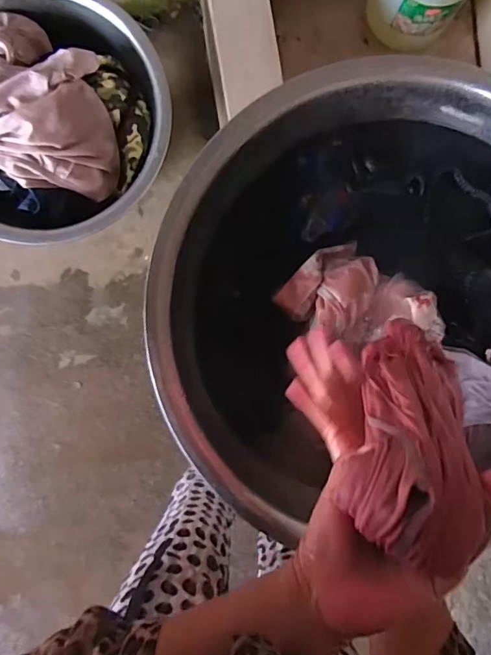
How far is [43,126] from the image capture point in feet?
2.36

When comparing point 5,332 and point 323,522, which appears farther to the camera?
point 5,332

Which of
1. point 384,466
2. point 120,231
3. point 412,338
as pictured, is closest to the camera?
point 384,466

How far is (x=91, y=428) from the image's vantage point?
3.926 feet

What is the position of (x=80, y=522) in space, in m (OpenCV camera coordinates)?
(-0.418, 0.491, 1.214)

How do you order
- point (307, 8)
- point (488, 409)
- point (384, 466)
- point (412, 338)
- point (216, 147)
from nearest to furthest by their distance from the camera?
point (384, 466) < point (412, 338) < point (216, 147) < point (488, 409) < point (307, 8)

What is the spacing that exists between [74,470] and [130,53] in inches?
37.19

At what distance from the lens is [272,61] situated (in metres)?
0.80

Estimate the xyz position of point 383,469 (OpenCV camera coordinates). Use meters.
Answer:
(0.093, 0.095, 0.322)

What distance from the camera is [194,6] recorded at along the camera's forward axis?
1150 mm

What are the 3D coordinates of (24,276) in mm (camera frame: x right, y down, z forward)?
(-557, -129, 1177)

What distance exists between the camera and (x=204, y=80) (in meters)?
1.10

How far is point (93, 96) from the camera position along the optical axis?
746 millimetres

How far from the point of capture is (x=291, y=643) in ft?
1.05

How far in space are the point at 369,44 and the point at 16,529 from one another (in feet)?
4.65

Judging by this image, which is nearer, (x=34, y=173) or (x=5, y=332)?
(x=34, y=173)

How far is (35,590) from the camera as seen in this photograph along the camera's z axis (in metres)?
1.25

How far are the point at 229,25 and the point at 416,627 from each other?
0.86 metres

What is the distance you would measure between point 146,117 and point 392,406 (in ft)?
2.23

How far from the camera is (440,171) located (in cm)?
67.7

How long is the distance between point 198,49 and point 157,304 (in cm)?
82.8

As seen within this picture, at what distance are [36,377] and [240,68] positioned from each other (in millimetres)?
855
